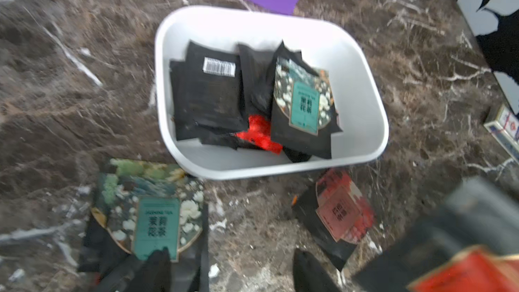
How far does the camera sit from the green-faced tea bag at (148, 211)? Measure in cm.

20.5 cm

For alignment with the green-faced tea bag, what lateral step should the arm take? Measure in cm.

left by 7.7 cm

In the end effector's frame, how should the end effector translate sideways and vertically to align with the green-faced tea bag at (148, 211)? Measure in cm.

left by 7.7 cm and down by 6.5 cm

